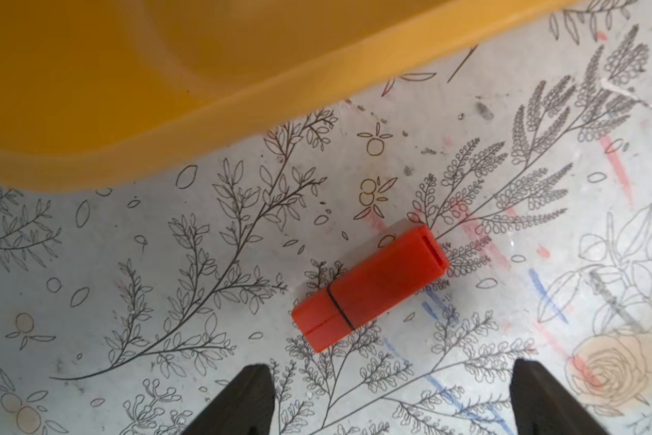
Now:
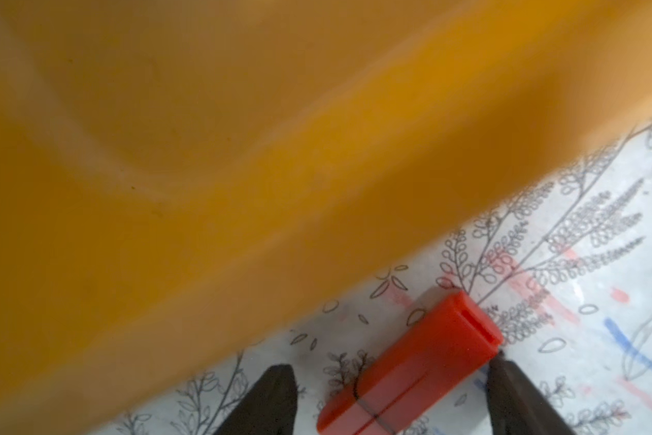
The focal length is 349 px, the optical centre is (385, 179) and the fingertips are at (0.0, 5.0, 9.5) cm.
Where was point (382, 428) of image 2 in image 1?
[342, 322]
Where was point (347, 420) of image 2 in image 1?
[316, 312]
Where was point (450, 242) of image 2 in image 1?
[423, 185]
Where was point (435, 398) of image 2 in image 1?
[389, 305]
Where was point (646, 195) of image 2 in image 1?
[572, 177]
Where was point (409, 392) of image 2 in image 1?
[370, 296]
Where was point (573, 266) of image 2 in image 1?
[512, 222]
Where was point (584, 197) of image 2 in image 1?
[528, 169]
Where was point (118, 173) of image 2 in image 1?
[178, 78]
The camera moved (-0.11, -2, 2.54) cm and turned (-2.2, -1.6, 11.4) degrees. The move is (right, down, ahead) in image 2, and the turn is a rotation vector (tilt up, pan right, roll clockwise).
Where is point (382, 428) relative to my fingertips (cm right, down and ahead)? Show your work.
Same point in image 1: (342, 322)
Lens distortion: small
With the camera's turn undone = (342, 322) rotated by (2.2, 1.6, -11.4) degrees = (380, 311)
Parallax in y = 311 - 428 = -117 px
Pixels from centre = 311 - 179 = 132 px
Depth = (focal length · move down - pixels from centre · move ahead) / parallax = (349 · (-2) - 132 · 2.54) / (-117) = (-698 - 335.28) / (-117) = -1033.28 / (-117) = 8.8 cm
Right of the camera ≈ -0.1 cm
Down from the camera ≈ 5.9 cm
Offset = (right, down, depth) - fingertips = (-0.1, 5.9, 8.8) - (0.0, 5.0, 9.5) = (-0.1, 0.9, -0.7) cm
Between the fingers? yes
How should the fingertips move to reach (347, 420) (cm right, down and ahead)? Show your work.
Same point in image 1: (316, 312)
Lens distortion: small
With the camera's turn undone = (316, 312) rotated by (2.2, 1.6, -11.4) degrees = (353, 306)
Parallax in y = 306 - 420 = -114 px
Pixels from centre = 306 - 179 = 127 px
Depth = (focal length · move down - pixels from centre · move ahead) / parallax = (349 · (-2) - 127 · 2.54) / (-114) = (-698 - 322.58) / (-114) = -1020.58 / (-114) = 9.0 cm
Right of the camera ≈ -1.0 cm
Down from the camera ≈ 5.8 cm
Offset = (right, down, depth) - fingertips = (-1.0, 5.8, 9.0) - (0.0, 5.0, 9.5) = (-1.0, 0.8, -0.5) cm
Between the fingers? yes
